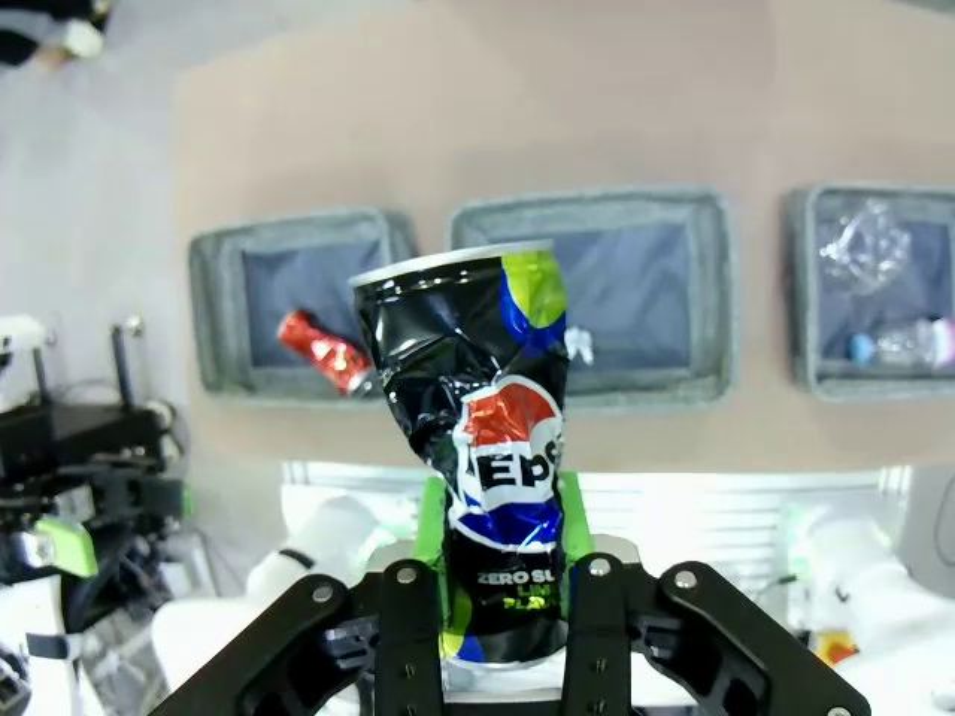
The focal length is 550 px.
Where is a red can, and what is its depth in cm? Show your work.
Pixel: (343, 364)
Endpoints: (285, 316), (366, 385)
Span in the image = √((366 − 285)² + (385 − 316)²) = 106 px
Physical span ≈ 13.2 cm
Distance = focal length × physical span / span in the image = 550 × 13.2 / 106 = 68.5 cm
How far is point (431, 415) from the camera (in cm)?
11.4
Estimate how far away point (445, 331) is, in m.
0.109
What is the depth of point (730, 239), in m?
0.478
